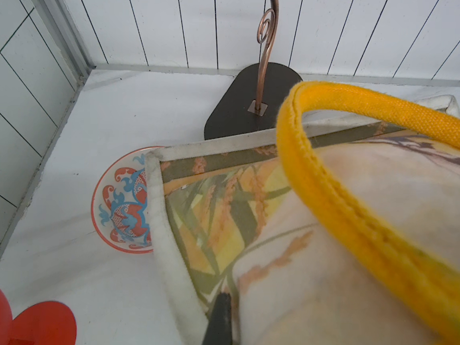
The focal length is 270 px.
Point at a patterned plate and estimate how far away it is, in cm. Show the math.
Position in the image: (119, 198)
Edge pixels: (120, 250), (126, 154)
Size in pixels = sqrt((126 - 120)**2 + (250 - 154)**2) = 96 px
Physical size ~ 10.4 cm
Distance from the camera = focal length * physical size / size in pixels = 270 * 10.4 / 96 = 29.2 cm
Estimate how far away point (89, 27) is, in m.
0.446
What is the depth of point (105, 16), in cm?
43.2
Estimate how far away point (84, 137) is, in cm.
39.5
